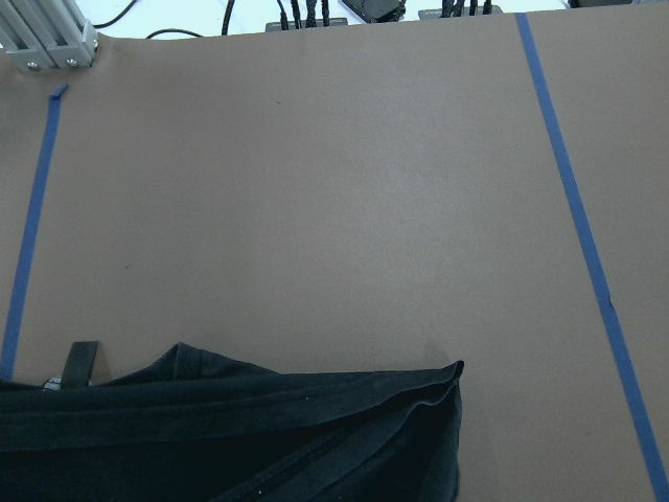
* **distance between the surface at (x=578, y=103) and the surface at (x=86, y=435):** 43 centimeters.
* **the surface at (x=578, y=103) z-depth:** 39 centimeters.
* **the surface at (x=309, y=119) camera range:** 39 centimeters.
